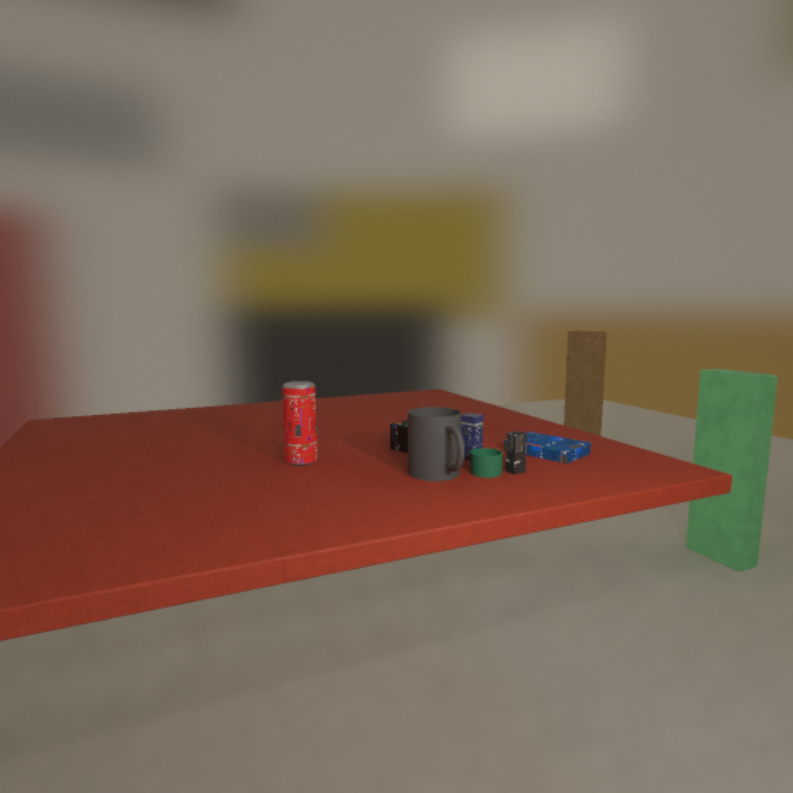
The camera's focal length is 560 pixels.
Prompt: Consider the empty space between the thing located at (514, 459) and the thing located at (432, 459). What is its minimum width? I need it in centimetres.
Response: 7

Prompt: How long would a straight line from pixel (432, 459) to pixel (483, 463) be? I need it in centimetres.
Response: 8

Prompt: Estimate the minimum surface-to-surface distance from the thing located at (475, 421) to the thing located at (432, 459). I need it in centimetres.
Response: 5

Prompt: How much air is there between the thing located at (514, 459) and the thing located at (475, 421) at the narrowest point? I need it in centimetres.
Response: 7

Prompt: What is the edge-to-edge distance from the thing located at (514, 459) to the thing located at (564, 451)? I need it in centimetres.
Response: 8

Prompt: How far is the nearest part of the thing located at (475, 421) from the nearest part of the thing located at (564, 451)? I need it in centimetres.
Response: 7

